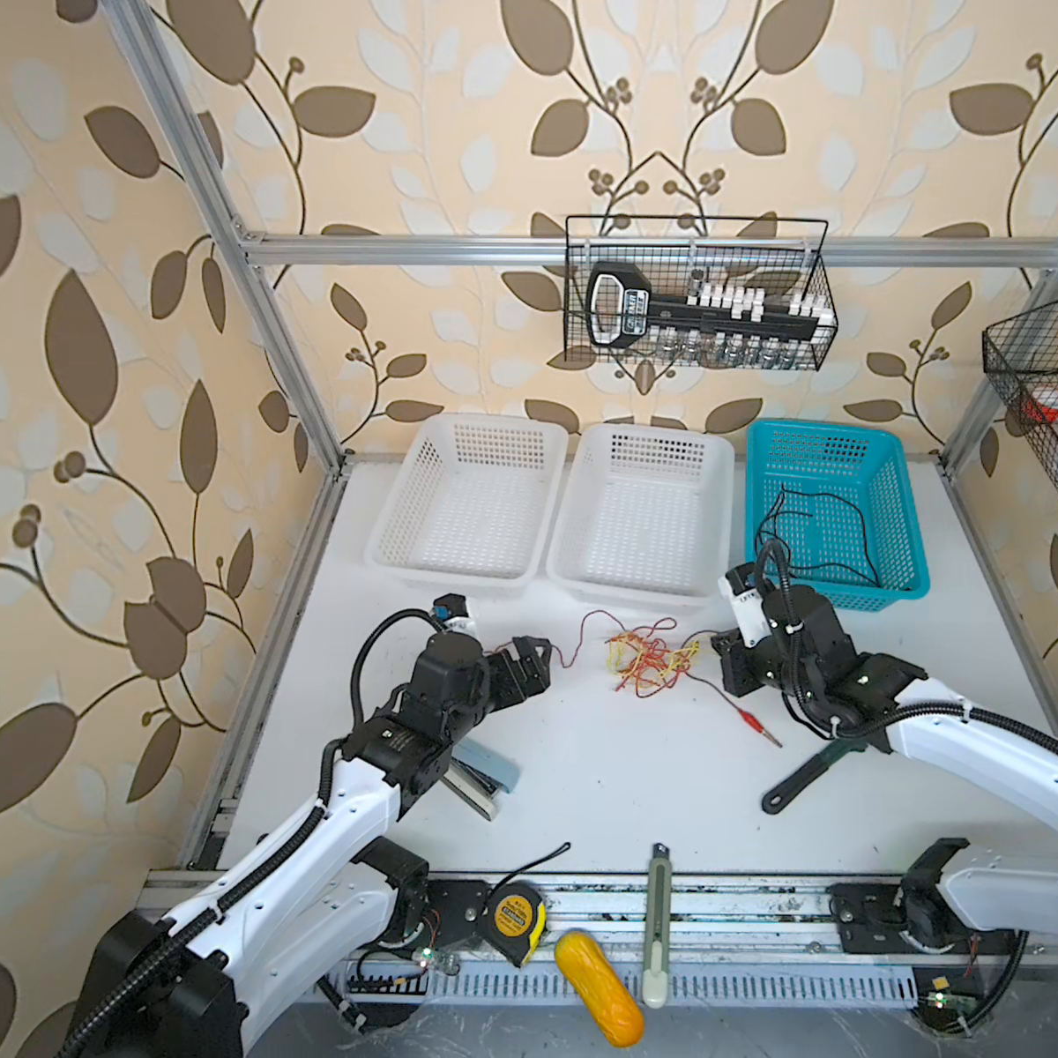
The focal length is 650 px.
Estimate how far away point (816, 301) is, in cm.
81.9
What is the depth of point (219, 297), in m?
0.940
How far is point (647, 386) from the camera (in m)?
1.138
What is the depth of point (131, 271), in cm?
76.3
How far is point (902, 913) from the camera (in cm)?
74.1
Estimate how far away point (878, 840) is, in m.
0.808
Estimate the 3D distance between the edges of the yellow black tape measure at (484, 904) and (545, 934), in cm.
7.5
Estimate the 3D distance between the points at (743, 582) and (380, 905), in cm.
49.3
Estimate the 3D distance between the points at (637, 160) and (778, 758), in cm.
81.9
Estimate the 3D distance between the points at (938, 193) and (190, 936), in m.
1.122
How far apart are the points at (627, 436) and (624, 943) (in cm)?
74.7
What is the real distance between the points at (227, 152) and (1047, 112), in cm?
105.1
